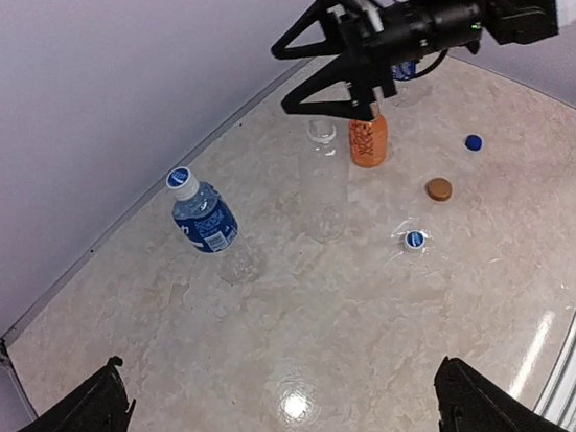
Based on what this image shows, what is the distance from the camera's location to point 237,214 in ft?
1.980

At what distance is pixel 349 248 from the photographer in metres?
0.535

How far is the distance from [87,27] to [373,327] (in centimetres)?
59.2

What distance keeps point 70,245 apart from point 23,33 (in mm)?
385

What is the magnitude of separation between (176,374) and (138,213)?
12.19 inches

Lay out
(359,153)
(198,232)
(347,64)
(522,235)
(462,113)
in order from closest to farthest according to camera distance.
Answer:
(347,64) < (198,232) < (522,235) < (359,153) < (462,113)

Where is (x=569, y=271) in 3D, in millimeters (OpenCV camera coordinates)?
(422, 86, 439)

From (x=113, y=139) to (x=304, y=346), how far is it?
0.458 metres

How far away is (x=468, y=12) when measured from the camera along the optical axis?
26.6 cm

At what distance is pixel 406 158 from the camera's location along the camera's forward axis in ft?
2.005

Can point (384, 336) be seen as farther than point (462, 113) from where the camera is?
No

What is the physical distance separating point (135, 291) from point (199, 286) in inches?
4.45

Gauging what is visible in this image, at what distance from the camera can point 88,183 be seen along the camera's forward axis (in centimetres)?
58.0

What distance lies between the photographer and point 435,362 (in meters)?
0.419

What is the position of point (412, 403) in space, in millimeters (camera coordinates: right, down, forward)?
(153, 229, 396)

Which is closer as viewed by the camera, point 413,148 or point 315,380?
point 315,380

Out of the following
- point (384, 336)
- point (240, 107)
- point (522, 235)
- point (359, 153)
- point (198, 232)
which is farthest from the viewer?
point (240, 107)

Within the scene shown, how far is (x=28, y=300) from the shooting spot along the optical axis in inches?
22.57

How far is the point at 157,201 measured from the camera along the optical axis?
0.653 meters

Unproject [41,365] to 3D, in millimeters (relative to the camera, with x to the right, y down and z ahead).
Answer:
(-416, 258, 494)

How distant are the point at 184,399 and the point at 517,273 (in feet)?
1.632

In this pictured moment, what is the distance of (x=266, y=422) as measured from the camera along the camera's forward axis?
41.4cm
